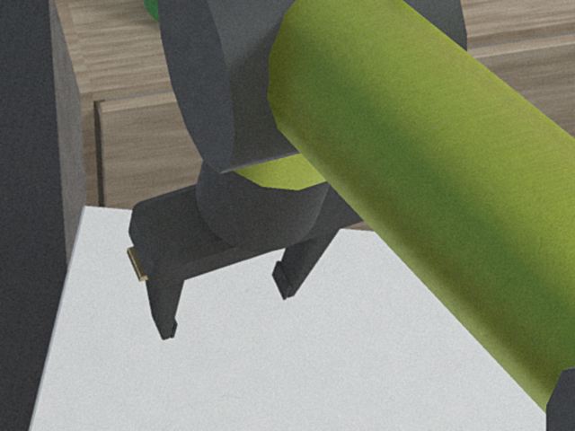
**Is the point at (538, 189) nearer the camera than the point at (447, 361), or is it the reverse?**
The point at (538, 189), by the look of it.

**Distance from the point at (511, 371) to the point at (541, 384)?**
Looks like 3 cm.

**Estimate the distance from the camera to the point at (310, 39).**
Approximately 78 cm.

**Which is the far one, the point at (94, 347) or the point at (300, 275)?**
The point at (94, 347) sits farther back.

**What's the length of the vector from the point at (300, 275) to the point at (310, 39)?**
Roughly 31 cm.

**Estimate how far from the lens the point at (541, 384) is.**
Roughly 61 cm.

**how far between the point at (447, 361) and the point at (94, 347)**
Just about 23 cm.

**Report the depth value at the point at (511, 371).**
Looks like 64 cm.

